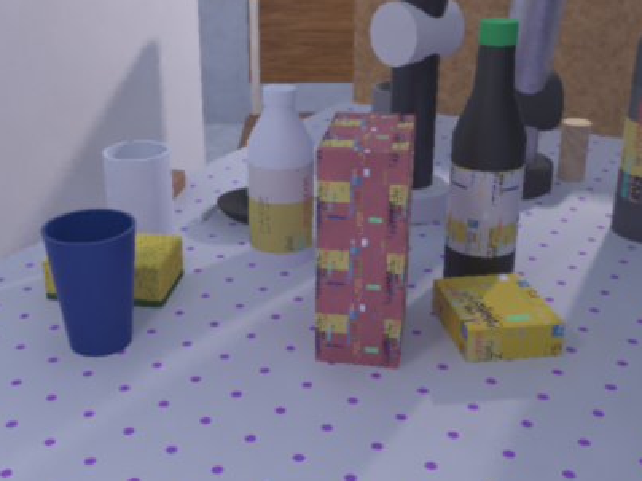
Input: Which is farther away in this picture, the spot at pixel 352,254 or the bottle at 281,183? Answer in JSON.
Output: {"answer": "bottle at 281,183"}
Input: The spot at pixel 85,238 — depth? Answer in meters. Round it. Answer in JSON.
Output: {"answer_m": 0.65}
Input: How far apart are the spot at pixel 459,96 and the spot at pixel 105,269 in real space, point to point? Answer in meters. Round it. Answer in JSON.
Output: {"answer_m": 0.85}
